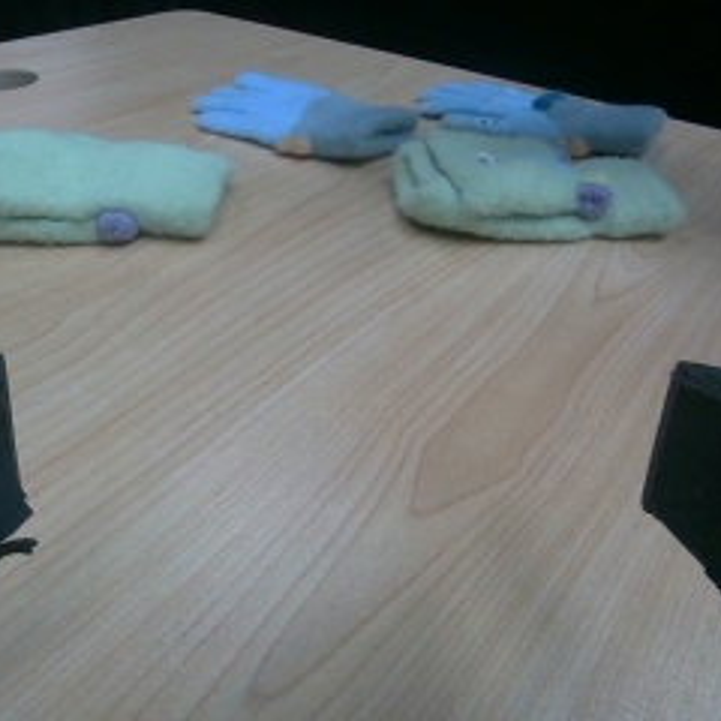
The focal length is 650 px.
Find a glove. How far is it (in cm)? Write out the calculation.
Location: (596, 127)
Edge pixels: (418, 101), (653, 138)
Apparent size = √((653 - 418)² + (138 - 101)²) = 238 px
Actual size ≈ 12.9 cm
Depth = focal length · actual size / apparent size = 650 · 12.9 / 238 = 35.2 cm
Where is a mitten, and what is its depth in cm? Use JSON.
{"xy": [37, 187], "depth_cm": 25.3}
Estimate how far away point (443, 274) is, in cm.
24.8
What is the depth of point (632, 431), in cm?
18.6
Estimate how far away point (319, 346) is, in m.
0.211
